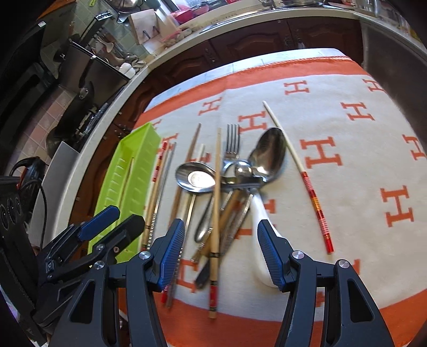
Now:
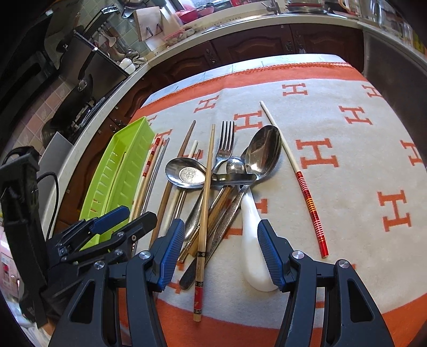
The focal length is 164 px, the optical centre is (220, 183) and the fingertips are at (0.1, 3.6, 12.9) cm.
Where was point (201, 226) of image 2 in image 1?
[213, 228]
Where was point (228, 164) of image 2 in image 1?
[235, 167]
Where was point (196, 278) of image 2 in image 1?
[211, 277]
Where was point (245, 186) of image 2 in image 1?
[253, 188]
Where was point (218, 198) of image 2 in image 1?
[228, 200]
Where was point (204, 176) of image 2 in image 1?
[213, 180]
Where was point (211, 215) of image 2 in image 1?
[222, 217]
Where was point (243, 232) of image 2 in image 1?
[252, 232]
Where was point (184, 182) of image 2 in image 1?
[195, 187]
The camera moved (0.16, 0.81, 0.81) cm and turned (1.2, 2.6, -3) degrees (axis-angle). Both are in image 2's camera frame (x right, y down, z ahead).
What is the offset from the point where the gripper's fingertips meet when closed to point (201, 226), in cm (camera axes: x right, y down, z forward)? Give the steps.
In image 1: (213, 228)
Lens distortion: small
Without the rotation = (213, 228) rotated by (-1.2, -2.6, 3) degrees = (203, 231)
Disparity in y = 231 − 226 = 5 px, too small to triangulate
Depth by eye ≈ 16.2 cm
Right of the camera ≈ -2.0 cm
Down from the camera ≈ 4.4 cm
Offset = (right, down, depth) − fingertips = (-2.0, 4.4, 16.2) − (0.1, 3.6, 12.9) = (-2.1, 0.8, 3.3) cm
If I closed now, would that point be between the fingertips? no
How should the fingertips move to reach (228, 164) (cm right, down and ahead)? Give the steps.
In image 1: (235, 167)
Lens distortion: small
Without the rotation = (235, 167) rotated by (-1.2, -2.6, 3) degrees = (228, 171)
Disparity in y = 171 − 164 = 7 px, too small to triangulate
Depth by eye ≈ 19.2 cm
Right of the camera = (x − centre x) × depth ÷ focal length = (228 − 220) × 19.2 ÷ 164 = 0.9 cm
Down from the camera = (y − centre y) × depth ÷ focal length = (164 − 183) × 19.2 ÷ 164 = -2.2 cm
Offset = (right, down, depth) − fingertips = (0.9, -2.2, 19.2) − (0.1, 3.6, 12.9) = (0.8, -5.8, 6.3) cm
If I closed now, would that point be between the fingertips? no
